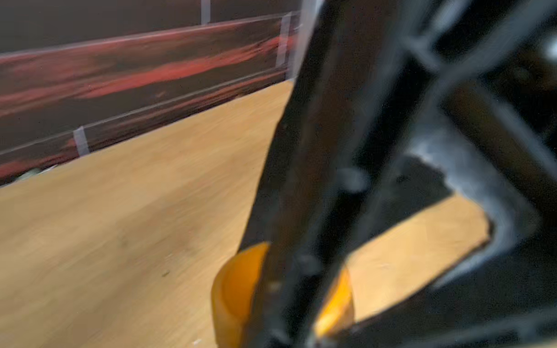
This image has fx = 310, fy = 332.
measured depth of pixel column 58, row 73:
15.4 inches
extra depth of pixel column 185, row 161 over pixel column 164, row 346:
7.8 inches
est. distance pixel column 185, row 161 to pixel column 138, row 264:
6.9 inches
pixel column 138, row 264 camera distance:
13.2 inches
